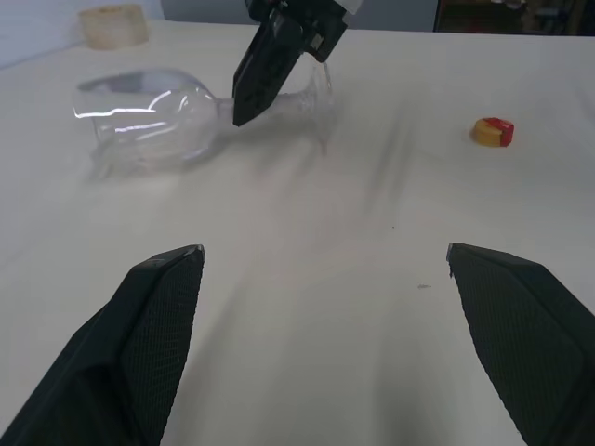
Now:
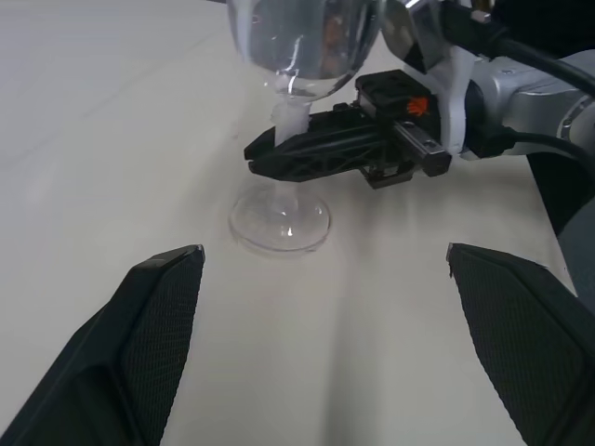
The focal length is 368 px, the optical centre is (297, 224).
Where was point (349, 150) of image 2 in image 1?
moved
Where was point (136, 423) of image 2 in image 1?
on the gripper
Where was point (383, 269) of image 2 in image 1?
hidden
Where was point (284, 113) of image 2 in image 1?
moved
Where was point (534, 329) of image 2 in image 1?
on the gripper
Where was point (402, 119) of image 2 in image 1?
moved
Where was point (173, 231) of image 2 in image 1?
[242, 264]
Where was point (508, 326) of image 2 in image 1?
on the gripper
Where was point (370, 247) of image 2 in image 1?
hidden
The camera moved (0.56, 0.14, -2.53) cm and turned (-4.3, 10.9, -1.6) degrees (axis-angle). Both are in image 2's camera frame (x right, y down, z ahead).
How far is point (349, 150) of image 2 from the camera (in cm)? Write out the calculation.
Match in image 1: it moved, so can't triangulate
Estimated depth ≈ 19.2 cm
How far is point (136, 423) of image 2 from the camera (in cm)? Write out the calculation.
Match in image 1: it moves with the camera, so can't triangulate
Estimated depth ≈ 6.2 cm
